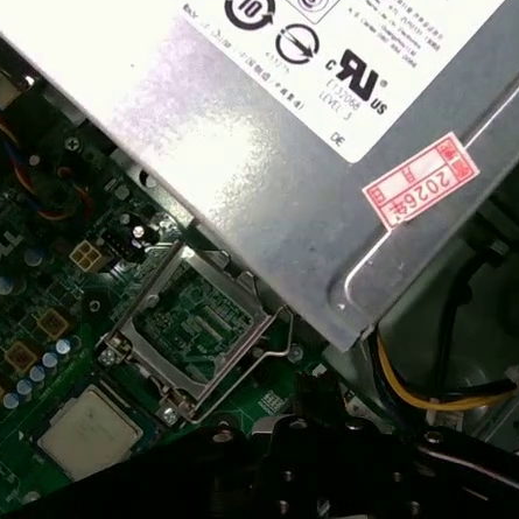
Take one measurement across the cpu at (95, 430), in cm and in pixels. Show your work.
True size: about 3.3 cm
Edge pixels: (60, 466), (119, 407)
Size in pixels = sqrt((119 - 60)^2 + (466 - 407)^2) = 83 px
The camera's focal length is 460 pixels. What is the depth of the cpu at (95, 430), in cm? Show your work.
Distance = focal length * true size / size in pixels = 460 * 3.3 / 83 = 18.3 cm
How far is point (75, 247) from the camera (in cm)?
19.7
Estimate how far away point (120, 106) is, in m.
0.061
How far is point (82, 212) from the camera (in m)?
0.198
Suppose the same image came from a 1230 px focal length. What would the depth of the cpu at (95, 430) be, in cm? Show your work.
Distance = focal length * true size / size in pixels = 1230 * 3.3 / 83 = 48.9 cm
